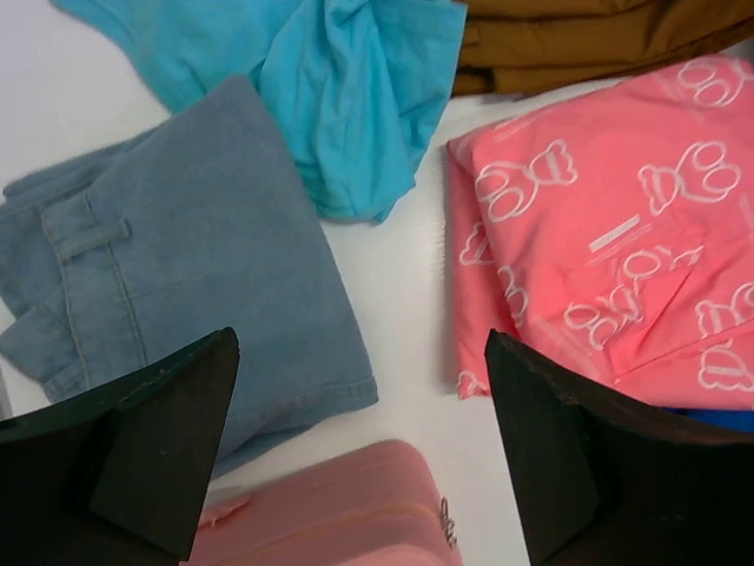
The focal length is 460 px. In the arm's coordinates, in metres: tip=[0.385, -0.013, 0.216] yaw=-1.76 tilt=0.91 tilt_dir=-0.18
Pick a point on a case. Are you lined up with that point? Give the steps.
Case: at (368, 507)
Going straight down, the gripper lands at: (373, 319)
Error right in the picture ≈ -0.002 m
Error up in the picture ≈ -0.103 m
Picture right, in the arm's axes = (cos(yaw), sin(yaw)) = (cos(-1.76), sin(-1.76)) = (-0.188, -0.982)
Picture up, in the arm's axes = (-sin(yaw), cos(yaw)) = (0.982, -0.188)
Move = error right × picture right + error up × picture up = -0.002 × (-0.188, -0.982) + (-0.103) × (0.982, -0.188) = (-0.101, 0.021) m
Goal = tip + move = (0.385, -0.013) + (-0.101, 0.021) = (0.284, 0.008) m
Length of the move = √((-0.101)² + 0.021²) = 0.103 m
Lined up (within 0.02 m)? 0.103 ≥ 0.02, so no
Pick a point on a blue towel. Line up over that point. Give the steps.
Blue towel: at (351, 76)
Going straight down, the gripper lands at: (373, 319)
Error right in the picture ≈ -0.012 m
Error up in the picture ≈ 0.159 m
Picture right, in the arm's axes = (cos(yaw), sin(yaw)) = (cos(-1.76), sin(-1.76)) = (-0.188, -0.982)
Picture up, in the arm's axes = (-sin(yaw), cos(yaw)) = (0.982, -0.188)
Move = error right × picture right + error up × picture up = -0.012 × (-0.188, -0.982) + 0.159 × (0.982, -0.188) = (0.158, -0.018) m
Goal = tip + move = (0.385, -0.013) + (0.158, -0.018) = (0.543, -0.031) m
Length of the move = √(0.158² + (-0.018)²) = 0.159 m
Lined up already (within 0.02 m)? 0.159 ≥ 0.02, so no
